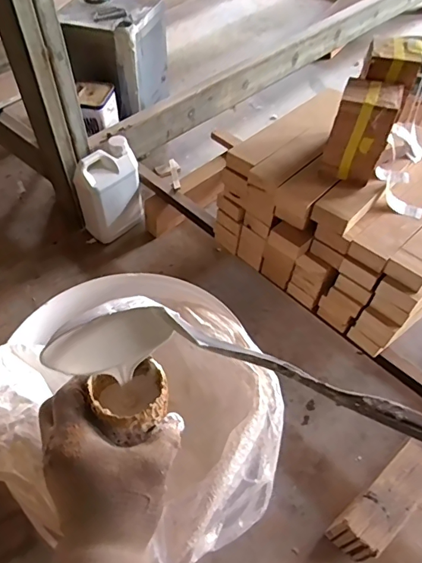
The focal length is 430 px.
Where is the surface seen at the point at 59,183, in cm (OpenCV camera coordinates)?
(-37.1, -23.6, 105.9)

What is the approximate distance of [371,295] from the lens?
0.71 metres

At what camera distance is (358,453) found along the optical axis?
778 millimetres

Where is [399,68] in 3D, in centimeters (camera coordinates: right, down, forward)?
(27.0, -30.3, 67.7)

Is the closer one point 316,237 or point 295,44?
point 316,237

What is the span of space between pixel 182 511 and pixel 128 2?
1197 millimetres

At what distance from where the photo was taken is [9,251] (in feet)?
3.48

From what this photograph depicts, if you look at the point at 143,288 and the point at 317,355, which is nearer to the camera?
the point at 143,288

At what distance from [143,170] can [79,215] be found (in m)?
0.20

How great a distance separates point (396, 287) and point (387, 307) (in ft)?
0.11

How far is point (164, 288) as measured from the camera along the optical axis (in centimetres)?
54.0

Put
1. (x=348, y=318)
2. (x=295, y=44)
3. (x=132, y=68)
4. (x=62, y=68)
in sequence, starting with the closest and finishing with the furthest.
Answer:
1. (x=348, y=318)
2. (x=62, y=68)
3. (x=132, y=68)
4. (x=295, y=44)

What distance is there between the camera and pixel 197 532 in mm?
336

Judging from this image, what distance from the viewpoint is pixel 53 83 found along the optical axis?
2.807 feet

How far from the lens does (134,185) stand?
1.05m

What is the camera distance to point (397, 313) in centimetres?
69.6

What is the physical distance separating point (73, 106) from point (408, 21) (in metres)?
1.58

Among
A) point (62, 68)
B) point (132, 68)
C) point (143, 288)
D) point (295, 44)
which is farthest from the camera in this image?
point (295, 44)

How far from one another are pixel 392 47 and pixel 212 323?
1.630 feet

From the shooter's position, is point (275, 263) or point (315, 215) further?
point (275, 263)

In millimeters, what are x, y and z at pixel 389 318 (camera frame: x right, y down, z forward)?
(281, 62, 709)

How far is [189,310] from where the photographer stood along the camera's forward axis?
52.0cm

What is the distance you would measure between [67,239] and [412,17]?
1691 mm
